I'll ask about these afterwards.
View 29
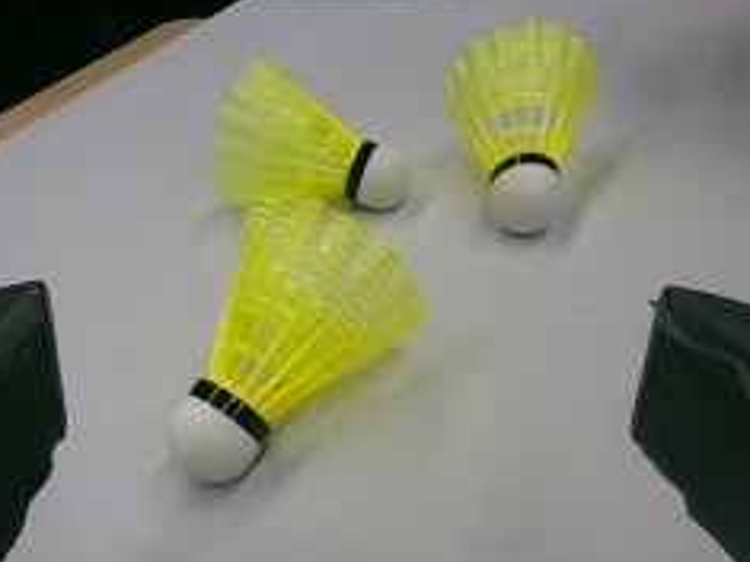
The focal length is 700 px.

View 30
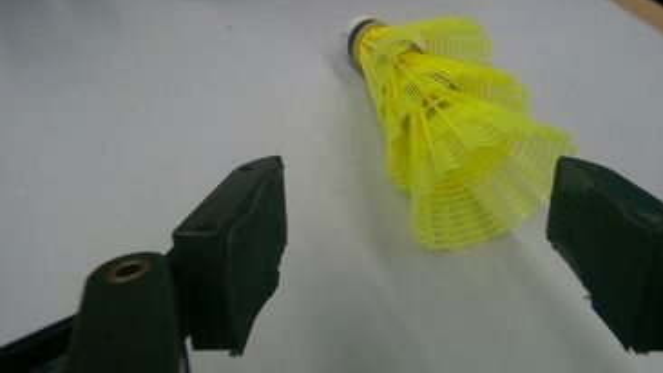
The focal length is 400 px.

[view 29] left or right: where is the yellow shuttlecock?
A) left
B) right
B)
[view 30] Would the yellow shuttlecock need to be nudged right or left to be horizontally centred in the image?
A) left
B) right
A)
